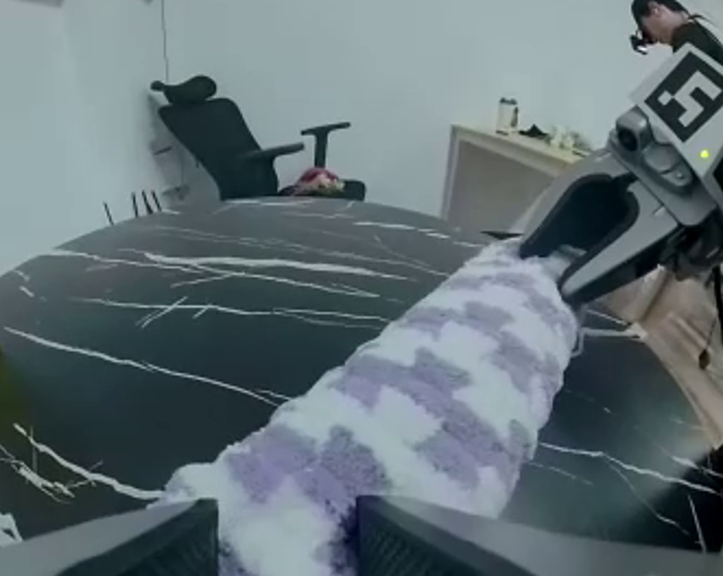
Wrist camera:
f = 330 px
How far off is the towel at x=330, y=513 from whoever took this picture?
A) 7.4 inches B) 1.7 inches C) 3.6 inches D) 0.8 inches
=> C
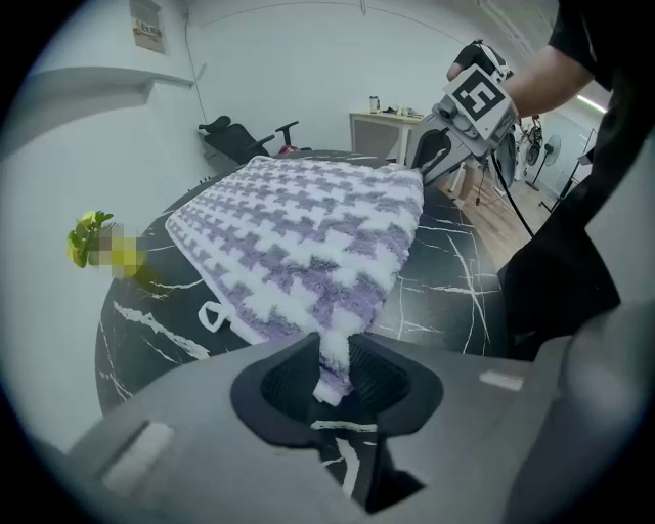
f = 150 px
How far off is the towel at x=306, y=224 from whoever took this picture?
A) 7.4 inches B) 4.5 inches
=> A
